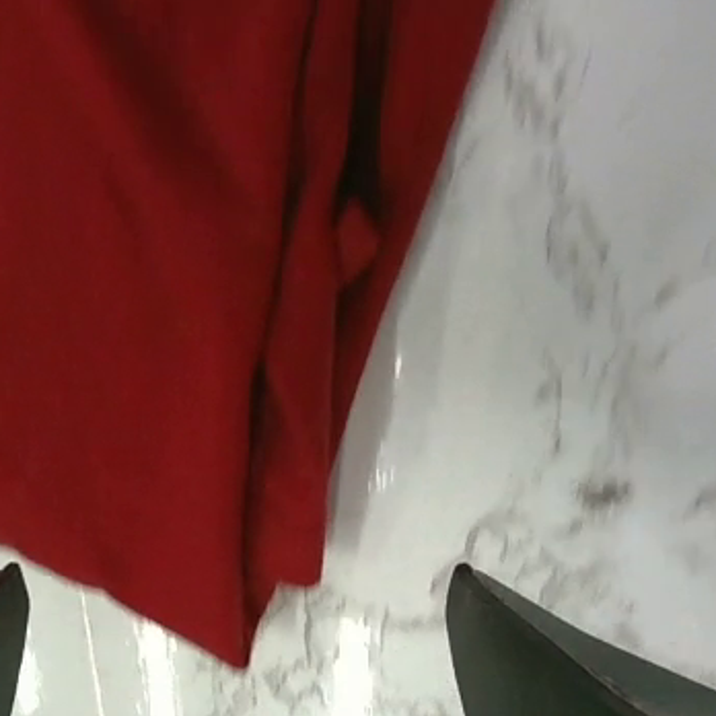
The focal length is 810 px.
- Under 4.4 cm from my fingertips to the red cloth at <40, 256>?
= Nope.
